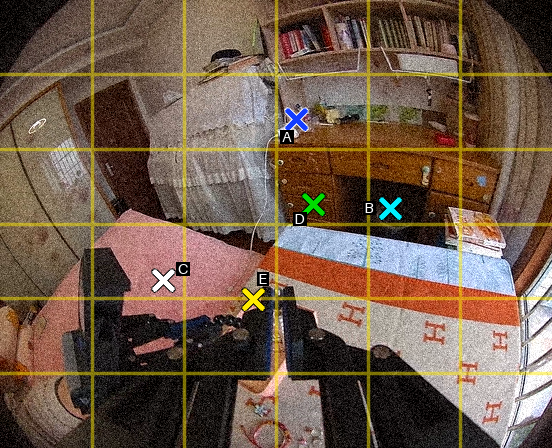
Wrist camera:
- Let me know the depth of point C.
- About 77 cm
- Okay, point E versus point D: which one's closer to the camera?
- Point E
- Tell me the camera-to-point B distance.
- About 118 cm
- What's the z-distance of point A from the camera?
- About 122 cm
